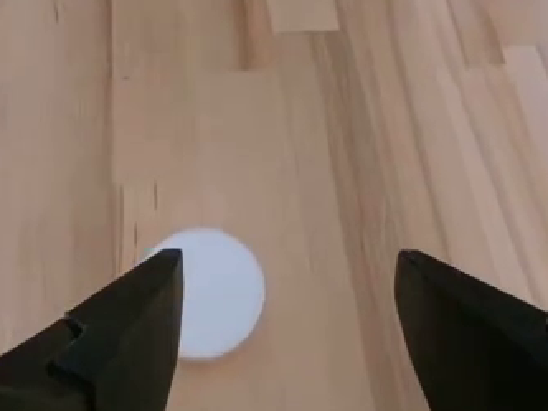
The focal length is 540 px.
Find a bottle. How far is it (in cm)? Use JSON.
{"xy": [208, 291], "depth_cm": 18.4}
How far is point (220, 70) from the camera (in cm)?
30.1
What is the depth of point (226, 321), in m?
0.18
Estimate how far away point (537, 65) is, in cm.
31.9
